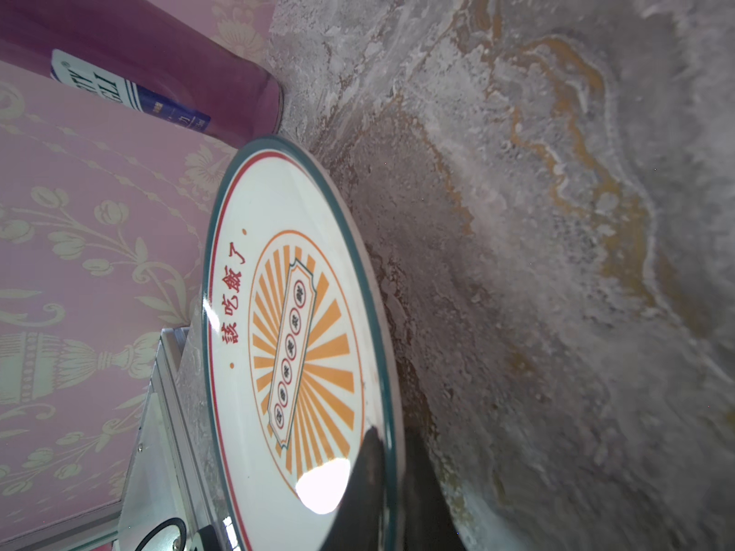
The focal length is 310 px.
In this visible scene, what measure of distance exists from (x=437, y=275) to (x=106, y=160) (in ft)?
1.04

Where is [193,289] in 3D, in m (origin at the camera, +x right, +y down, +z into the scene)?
(-0.206, 0.015, 0.387)

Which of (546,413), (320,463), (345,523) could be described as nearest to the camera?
(345,523)

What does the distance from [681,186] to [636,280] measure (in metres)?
0.02

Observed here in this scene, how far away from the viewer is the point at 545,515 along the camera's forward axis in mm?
88

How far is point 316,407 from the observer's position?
0.15 metres

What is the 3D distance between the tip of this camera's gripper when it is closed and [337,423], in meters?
0.05

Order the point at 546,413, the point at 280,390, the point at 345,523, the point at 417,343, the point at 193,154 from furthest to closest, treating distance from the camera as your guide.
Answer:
the point at 193,154 → the point at 280,390 → the point at 417,343 → the point at 546,413 → the point at 345,523

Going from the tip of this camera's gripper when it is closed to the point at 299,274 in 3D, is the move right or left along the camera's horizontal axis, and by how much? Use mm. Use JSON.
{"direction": "left", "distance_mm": 40}

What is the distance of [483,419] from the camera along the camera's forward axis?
10.3cm

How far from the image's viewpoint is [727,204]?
64mm

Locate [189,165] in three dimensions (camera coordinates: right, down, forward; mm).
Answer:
(-176, -104, 322)

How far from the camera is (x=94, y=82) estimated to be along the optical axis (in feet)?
0.53

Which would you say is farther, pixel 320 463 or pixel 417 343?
pixel 320 463

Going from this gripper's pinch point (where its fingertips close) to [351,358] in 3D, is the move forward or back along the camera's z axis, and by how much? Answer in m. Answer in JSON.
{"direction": "forward", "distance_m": 0.037}

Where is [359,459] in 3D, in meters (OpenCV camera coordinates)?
(-0.002, 0.044, 0.080)

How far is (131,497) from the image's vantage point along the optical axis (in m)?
0.43

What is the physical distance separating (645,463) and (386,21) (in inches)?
7.31

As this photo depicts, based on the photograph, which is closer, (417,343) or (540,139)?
(540,139)

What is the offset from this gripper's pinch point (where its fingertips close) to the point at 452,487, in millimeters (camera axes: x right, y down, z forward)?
(24, 22, 14)

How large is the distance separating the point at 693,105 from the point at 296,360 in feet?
0.57

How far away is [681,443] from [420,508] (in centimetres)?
6.4

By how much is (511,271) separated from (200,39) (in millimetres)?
209

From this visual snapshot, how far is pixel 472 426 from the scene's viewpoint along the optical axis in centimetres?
10.5

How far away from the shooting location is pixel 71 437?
1.284 feet

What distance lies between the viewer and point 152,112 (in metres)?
0.18

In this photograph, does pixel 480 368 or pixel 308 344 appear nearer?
pixel 480 368
